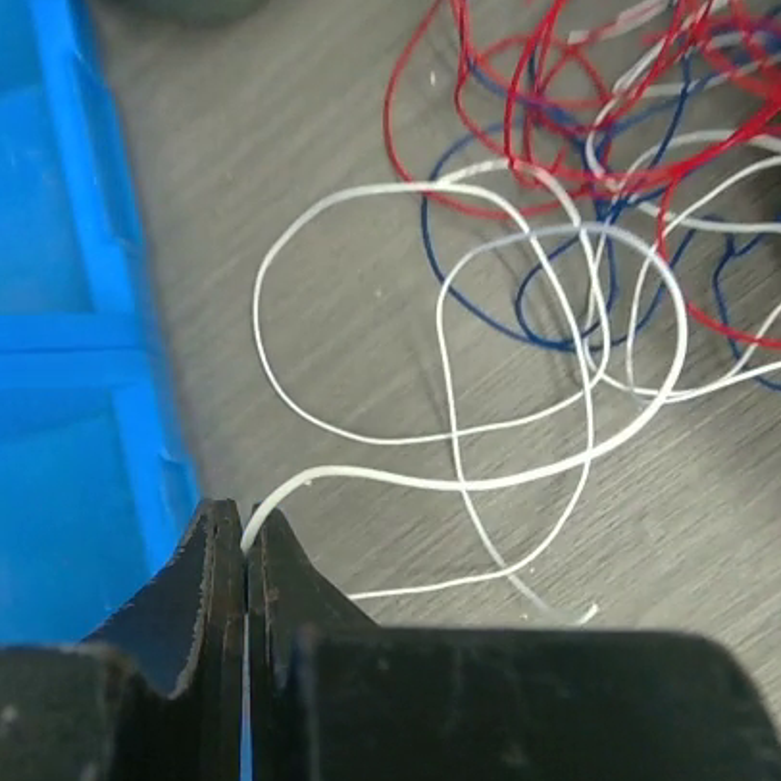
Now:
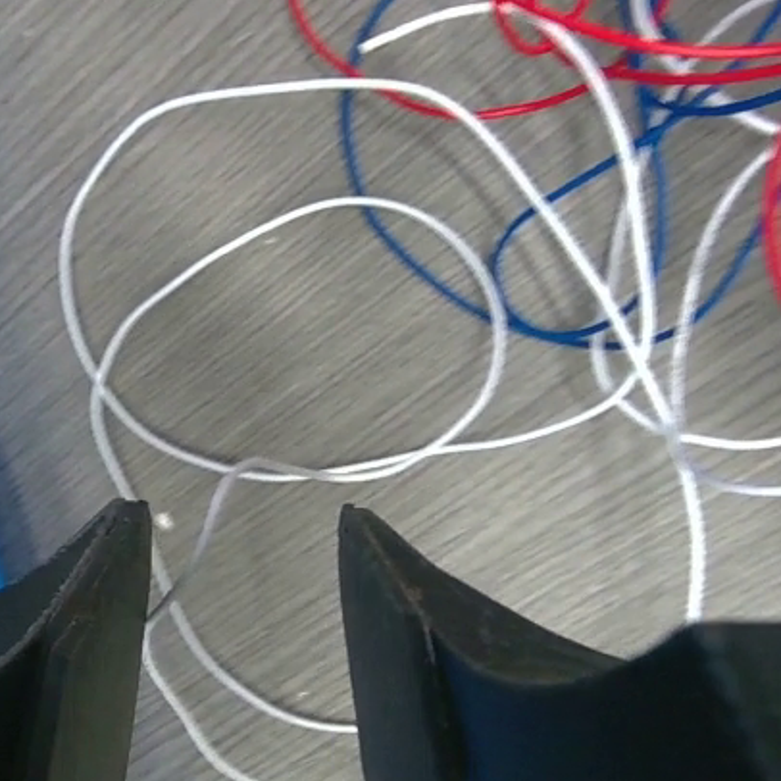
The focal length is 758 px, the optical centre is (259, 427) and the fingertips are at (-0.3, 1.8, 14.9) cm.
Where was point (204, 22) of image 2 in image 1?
[339, 167]
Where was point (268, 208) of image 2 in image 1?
[377, 274]
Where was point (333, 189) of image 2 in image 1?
[418, 261]
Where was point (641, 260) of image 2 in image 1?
[599, 298]
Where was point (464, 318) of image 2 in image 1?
[502, 337]
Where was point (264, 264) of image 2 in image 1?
[375, 307]
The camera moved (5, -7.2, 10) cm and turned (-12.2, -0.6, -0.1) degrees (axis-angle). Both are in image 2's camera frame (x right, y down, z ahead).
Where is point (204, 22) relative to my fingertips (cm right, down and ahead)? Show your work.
In image 1: (339, 167)
Lens distortion: small
Without the rotation = (339, 167) rotated by (12.2, 0.6, 0.1) degrees = (357, -31)
Shift in x = 357 − 204 = 153 px
Pixels from centre = 357 − 259 = 98 px
Depth = (focal length × move right − pixels from centre × move ahead) ÷ shift = (758 × 5 − 98 × 10) ÷ 153 = (3790 − 980) ÷ 153 = 2810 ÷ 153 = 18.4 cm
Right of the camera = (x − centre x) × depth ÷ focal length = (204 − 259) × 18.4 ÷ 758 = -1.3 cm
Down from the camera = (y − centre y) × depth ÷ focal length = (22 − 427) × 18.4 ÷ 758 = -9.8 cm
From the fingertips = (right, down, depth) − fingertips = (-1.3, -9.8, 18.4) − (-0.3, 1.8, 14.9) = (-1.0, -11.6, 3.5) cm
Between the fingers? no
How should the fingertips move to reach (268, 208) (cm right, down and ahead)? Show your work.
In image 1: (377, 274)
Lens distortion: small
Without the rotation = (377, 274) rotated by (12.2, 0.6, 0.1) degrees = (394, 95)
Shift in x = 394 − 268 = 126 px
Pixels from centre = 394 − 259 = 135 px
Depth = (focal length × move right − pixels from centre × move ahead) ÷ shift = (758 × 5 − 135 × 10) ÷ 126 = (3790 − 1350) ÷ 126 = 2440 ÷ 126 = 19.4 cm
Right of the camera = (x − centre x) × depth ÷ focal length = (268 − 259) × 19.4 ÷ 758 = 0.2 cm
Down from the camera = (y − centre y) × depth ÷ focal length = (208 − 427) × 19.4 ÷ 758 = -5.6 cm
From the fingertips = (right, down, depth) − fingertips = (0.2, -5.6, 19.4) − (-0.3, 1.8, 14.9) = (0.5, -7.4, 4.5) cm
Between the fingers? no
